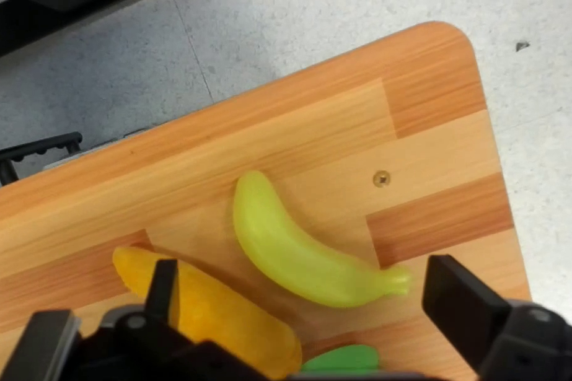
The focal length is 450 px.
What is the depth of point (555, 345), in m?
0.103
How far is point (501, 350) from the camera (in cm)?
9.5
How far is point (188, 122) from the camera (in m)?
0.223
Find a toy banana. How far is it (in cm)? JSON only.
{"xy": [324, 274], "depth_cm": 22.0}
